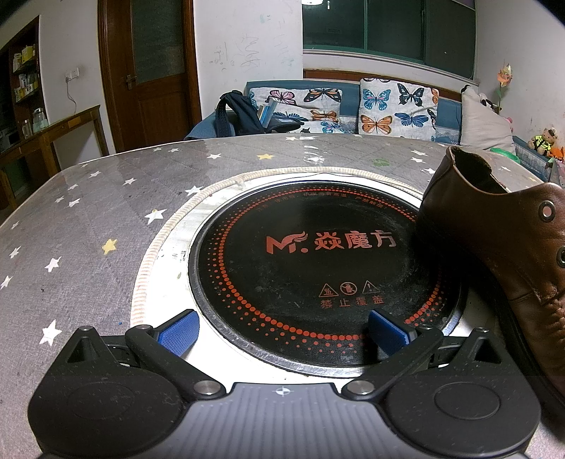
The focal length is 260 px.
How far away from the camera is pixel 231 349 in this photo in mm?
140

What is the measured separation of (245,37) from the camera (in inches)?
54.10

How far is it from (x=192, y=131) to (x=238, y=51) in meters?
0.926

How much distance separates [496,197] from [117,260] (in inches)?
11.54

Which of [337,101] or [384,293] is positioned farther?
[337,101]

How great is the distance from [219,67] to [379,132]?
47.78 inches

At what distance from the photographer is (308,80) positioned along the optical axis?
1.482 metres

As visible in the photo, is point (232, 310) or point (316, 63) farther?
point (316, 63)

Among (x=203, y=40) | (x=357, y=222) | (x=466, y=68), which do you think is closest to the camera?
(x=357, y=222)

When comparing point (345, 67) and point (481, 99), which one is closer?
point (481, 99)

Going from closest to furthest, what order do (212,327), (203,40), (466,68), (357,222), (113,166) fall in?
1. (212,327)
2. (357,222)
3. (113,166)
4. (203,40)
5. (466,68)

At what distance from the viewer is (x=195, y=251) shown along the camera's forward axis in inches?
8.17

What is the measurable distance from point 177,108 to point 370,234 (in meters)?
2.248

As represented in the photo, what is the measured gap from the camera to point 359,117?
1.527 meters

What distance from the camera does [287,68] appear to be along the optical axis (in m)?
1.546

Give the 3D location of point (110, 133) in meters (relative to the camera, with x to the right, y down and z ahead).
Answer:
(-1.479, -0.982, 1.715)

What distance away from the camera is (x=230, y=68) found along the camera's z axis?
1.521 m

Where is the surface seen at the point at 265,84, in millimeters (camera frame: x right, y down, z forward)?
(-123, -1106, 1509)

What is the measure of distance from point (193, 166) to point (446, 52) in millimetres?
3035

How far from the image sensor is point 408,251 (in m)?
0.204

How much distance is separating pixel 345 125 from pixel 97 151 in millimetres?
2076

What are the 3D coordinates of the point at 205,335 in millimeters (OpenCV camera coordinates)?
(-47, 52, 147)

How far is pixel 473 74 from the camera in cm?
183.6
